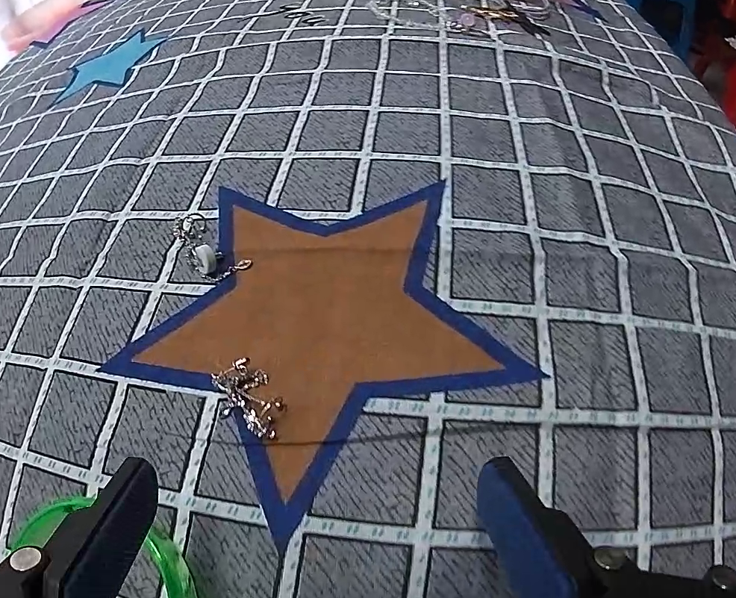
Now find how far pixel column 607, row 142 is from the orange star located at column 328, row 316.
About 0.192 m, straight-line.
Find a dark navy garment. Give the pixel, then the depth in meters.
I can't answer that: there isn't a dark navy garment in the photo.
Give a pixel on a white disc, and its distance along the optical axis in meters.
column 205, row 259, 0.180 m
